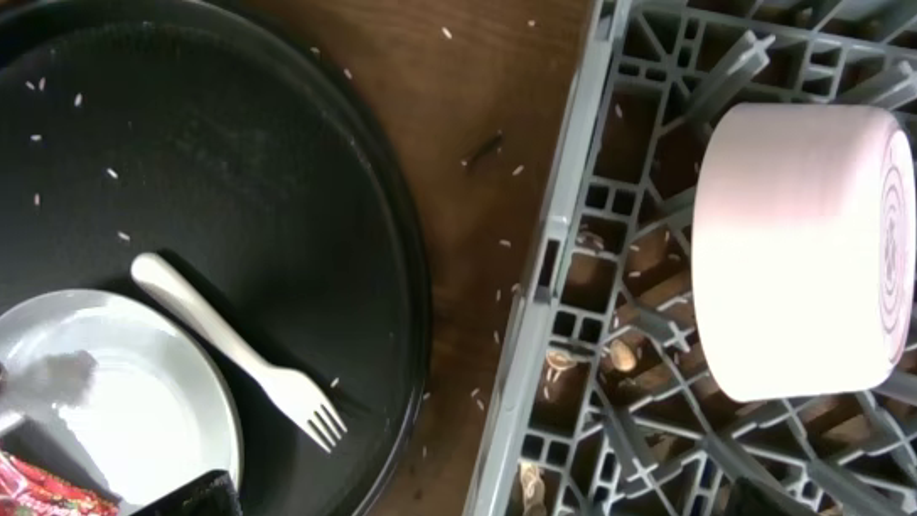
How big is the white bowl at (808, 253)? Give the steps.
True size ≈ 10.2 cm
Edge pixels: (804, 105), (804, 395)
Apparent size = 395 - 105 = 290 px
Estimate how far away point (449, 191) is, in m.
0.304
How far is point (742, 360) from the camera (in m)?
0.189
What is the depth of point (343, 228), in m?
0.309
